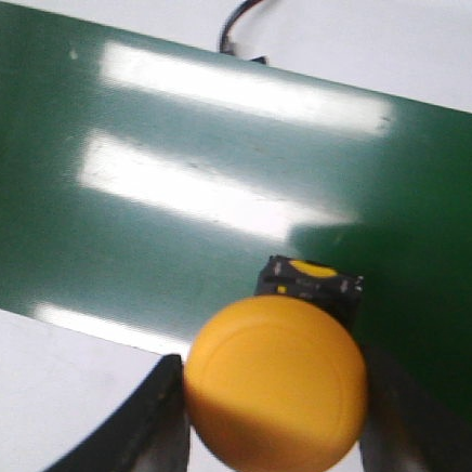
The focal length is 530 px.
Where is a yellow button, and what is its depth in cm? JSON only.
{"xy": [275, 370], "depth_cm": 10.3}
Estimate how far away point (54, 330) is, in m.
0.34
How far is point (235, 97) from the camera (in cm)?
25.4
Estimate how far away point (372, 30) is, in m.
0.32
